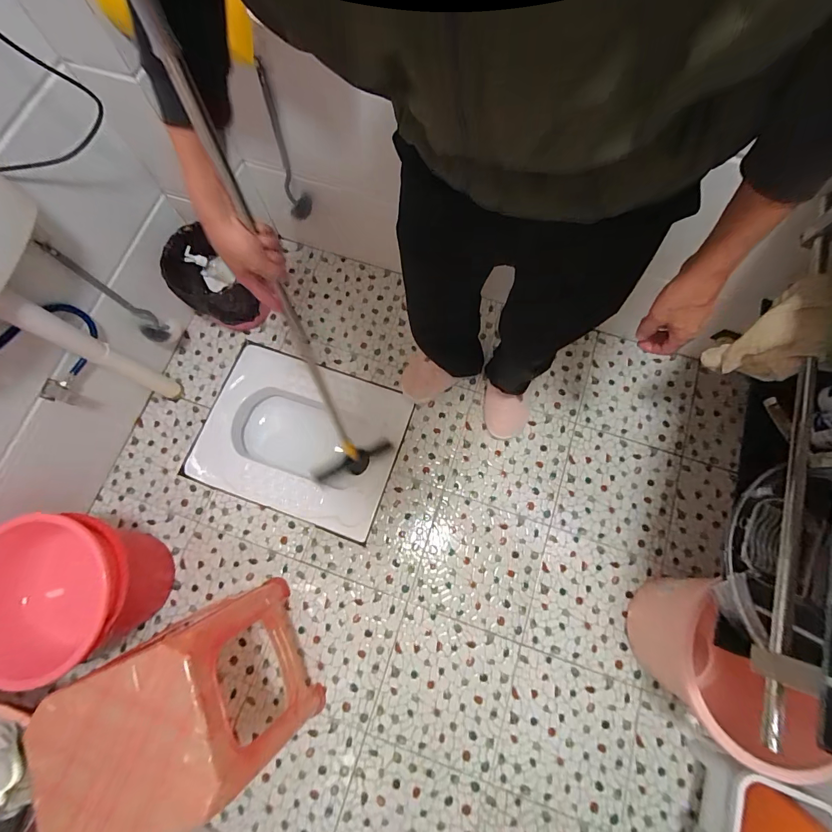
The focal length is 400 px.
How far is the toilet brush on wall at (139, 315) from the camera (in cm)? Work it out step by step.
Edge pixels: (34, 243), (172, 338)
True size: about 39.2 cm
Size in the image = sqrt((172 - 34)^2 + (338 - 243)^2) = 168 px
Depth = focal length * true size / size in the image = 400 * 39.2 / 168 = 93.3 cm
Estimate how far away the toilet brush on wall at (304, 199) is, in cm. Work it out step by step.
Edge pixels: (260, 56), (305, 220)
True size: about 40.1 cm
Size in the image = sqrt((305 - 260)^2 + (220 - 56)^2) = 170 px
Depth = focal length * true size / size in the image = 400 * 40.1 / 170 = 94.4 cm
